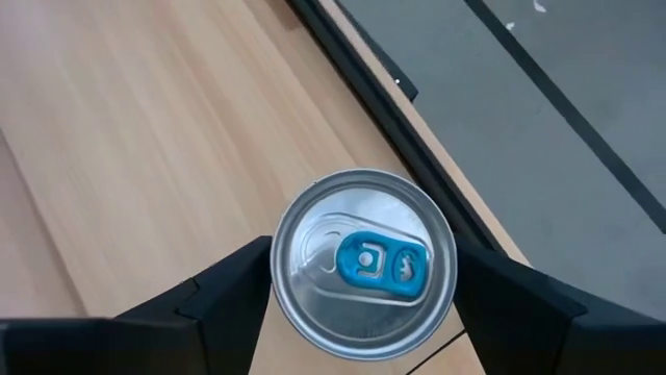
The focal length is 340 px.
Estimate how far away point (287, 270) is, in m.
0.092
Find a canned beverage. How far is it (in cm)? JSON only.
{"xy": [364, 248], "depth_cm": 9.3}
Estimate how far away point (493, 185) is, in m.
1.218
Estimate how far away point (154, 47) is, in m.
0.254
